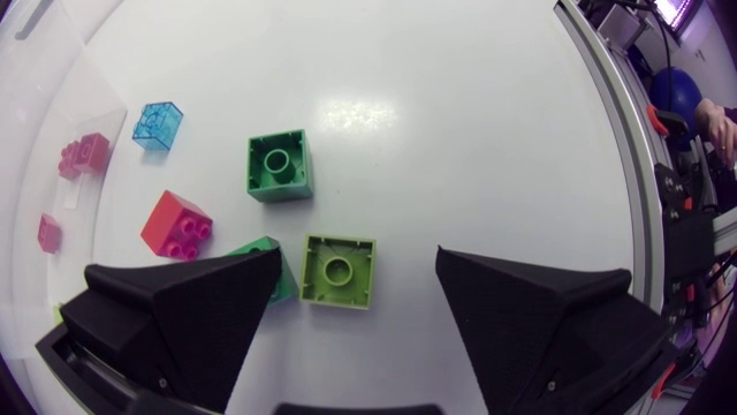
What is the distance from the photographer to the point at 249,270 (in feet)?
0.254

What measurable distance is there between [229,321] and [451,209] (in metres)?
0.125

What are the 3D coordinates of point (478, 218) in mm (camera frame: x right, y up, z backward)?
(71, -18, -141)

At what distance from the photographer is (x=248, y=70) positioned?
0.178 meters

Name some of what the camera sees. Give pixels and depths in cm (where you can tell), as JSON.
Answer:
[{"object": "green brick", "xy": [279, 165], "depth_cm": 13.7}, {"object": "lime brick", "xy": [337, 273], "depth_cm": 11.7}, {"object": "covered brick", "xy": [259, 247]}]

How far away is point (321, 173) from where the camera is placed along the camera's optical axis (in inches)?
5.91

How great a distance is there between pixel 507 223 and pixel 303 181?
121mm

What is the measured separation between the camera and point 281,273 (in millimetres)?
120

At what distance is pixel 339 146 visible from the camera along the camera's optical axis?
0.510ft

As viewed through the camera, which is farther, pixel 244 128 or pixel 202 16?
pixel 202 16

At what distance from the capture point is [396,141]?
0.157 meters

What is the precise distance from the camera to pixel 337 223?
14.1cm

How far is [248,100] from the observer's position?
0.168 m

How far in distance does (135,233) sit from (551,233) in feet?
0.950

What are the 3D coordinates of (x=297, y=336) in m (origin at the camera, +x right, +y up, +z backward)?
(-0.032, -0.079, -0.121)

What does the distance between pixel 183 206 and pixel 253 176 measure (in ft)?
0.136

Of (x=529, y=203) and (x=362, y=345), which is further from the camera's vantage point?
(x=529, y=203)

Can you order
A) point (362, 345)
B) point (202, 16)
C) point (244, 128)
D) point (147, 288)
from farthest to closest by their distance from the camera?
point (202, 16) → point (244, 128) → point (362, 345) → point (147, 288)
